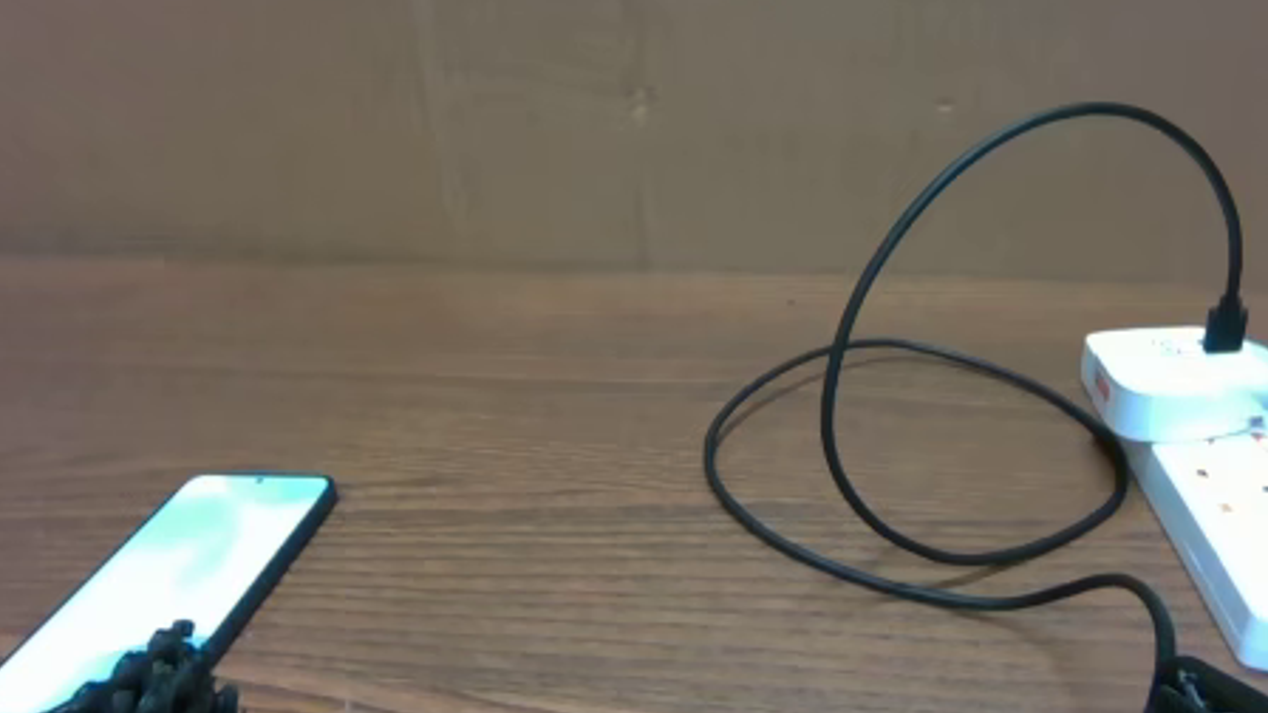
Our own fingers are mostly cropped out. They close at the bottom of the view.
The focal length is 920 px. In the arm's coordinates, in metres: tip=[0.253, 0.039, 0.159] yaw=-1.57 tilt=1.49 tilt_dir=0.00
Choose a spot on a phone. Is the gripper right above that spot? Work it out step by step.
Phone: at (202, 564)
Where the gripper would land: below the image
Error right in the image: about -0.214 m
Error up in the image: about 0.219 m
Image right, in the arm's axes = (cos(yaw), sin(yaw)) = (cos(-1.57), sin(-1.57)) = (0.001, -1.000)
Image up, in the arm's axes = (-sin(yaw), cos(yaw)) = (1.000, 0.001)
Move = error right * image right + error up * image up = -0.214 * (0.001, -1.000) + 0.219 * (1.000, 0.001) = (0.219, 0.214) m
New position = tip + move = (0.253, 0.039) + (0.219, 0.214) = (0.472, 0.253) m
Distance to move = sqrt(0.219^2 + 0.214^2) = 0.306 m
Lined up (within 0.02 m)? 0.306 >= 0.02, so no
